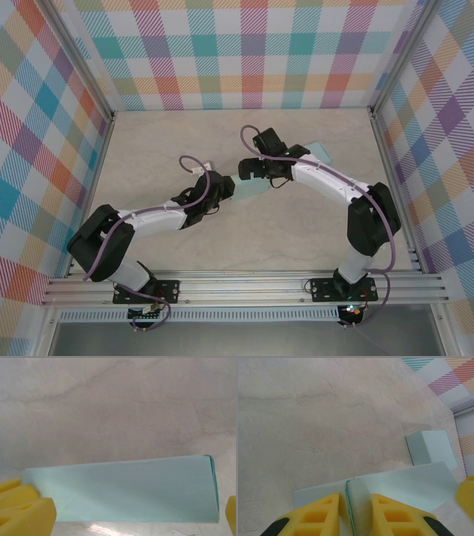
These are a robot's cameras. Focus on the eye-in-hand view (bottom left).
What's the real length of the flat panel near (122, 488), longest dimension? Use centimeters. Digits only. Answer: 13.2
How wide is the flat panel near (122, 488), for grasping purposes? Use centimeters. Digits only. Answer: 4.0
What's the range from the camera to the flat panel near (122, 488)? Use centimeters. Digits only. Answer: 11.8
